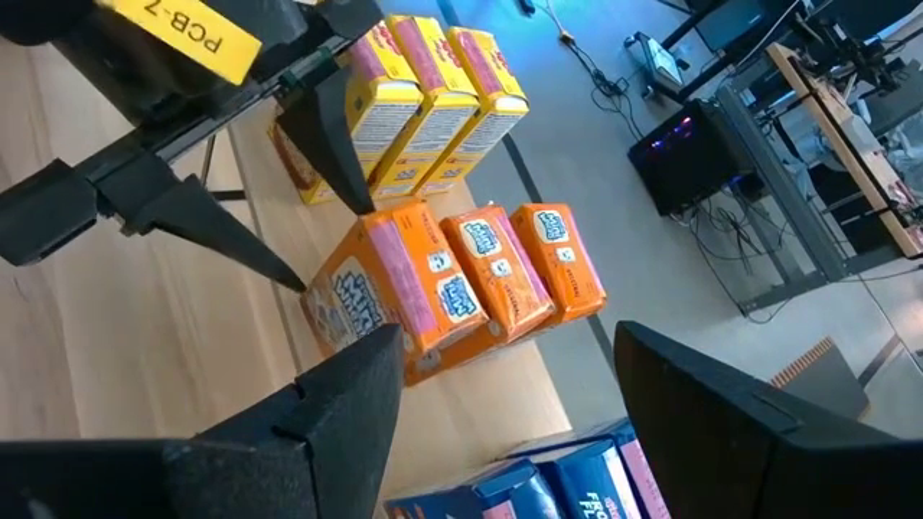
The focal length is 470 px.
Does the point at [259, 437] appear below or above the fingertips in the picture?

Below.

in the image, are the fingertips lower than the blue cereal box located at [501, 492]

No.

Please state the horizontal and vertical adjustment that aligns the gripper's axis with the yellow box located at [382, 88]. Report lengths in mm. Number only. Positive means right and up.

-60, 53

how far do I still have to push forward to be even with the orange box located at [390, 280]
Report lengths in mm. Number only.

104

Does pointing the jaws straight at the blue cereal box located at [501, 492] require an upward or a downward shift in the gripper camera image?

down

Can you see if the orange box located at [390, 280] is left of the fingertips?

Yes.

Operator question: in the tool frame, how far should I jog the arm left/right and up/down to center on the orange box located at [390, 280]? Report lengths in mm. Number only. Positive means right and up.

-48, -30

